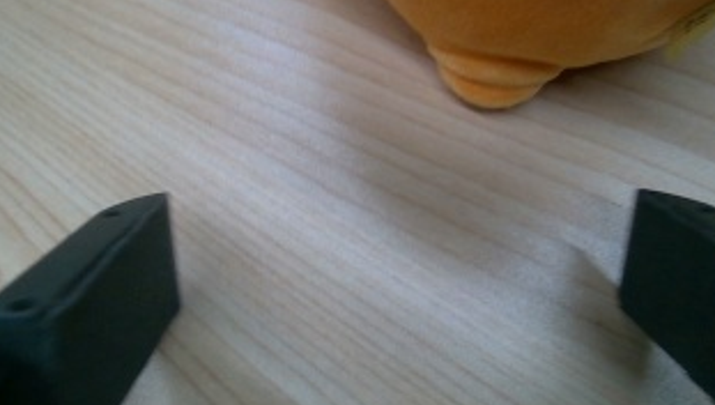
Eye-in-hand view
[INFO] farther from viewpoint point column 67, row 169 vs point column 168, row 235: Point column 67, row 169
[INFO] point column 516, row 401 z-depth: 0.095m
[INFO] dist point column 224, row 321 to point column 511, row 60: 0.079m
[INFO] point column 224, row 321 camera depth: 0.101m
